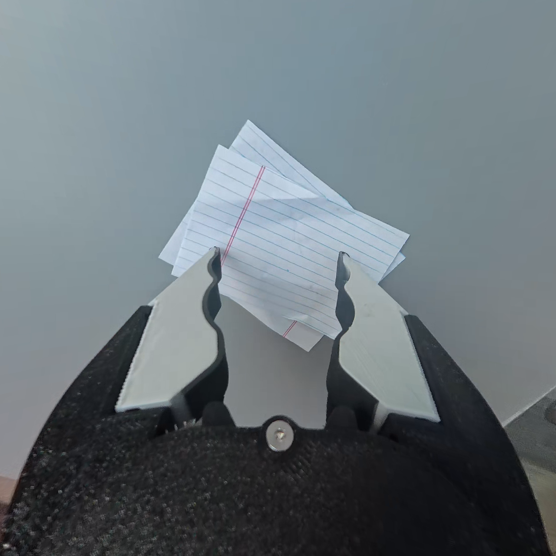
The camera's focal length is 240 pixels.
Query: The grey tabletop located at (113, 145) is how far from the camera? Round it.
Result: approx. 0.13m
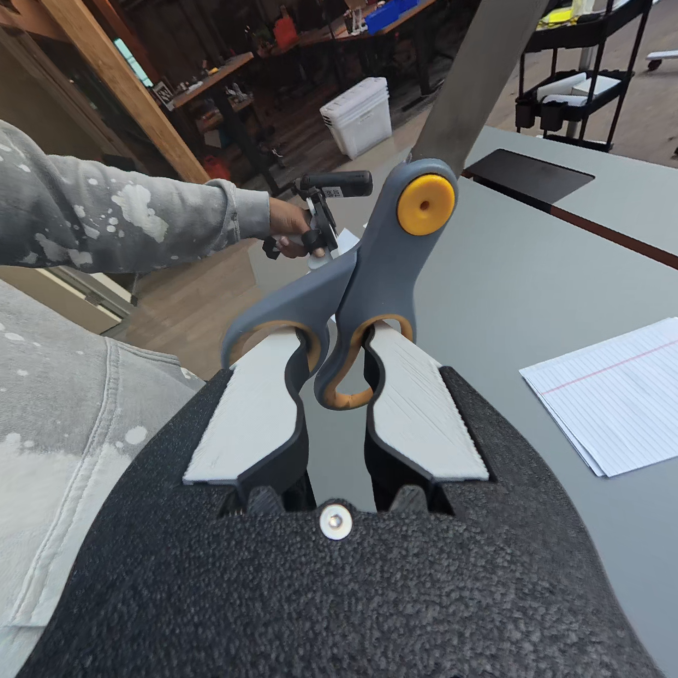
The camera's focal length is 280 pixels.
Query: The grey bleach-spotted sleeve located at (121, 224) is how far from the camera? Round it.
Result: approx. 0.37m
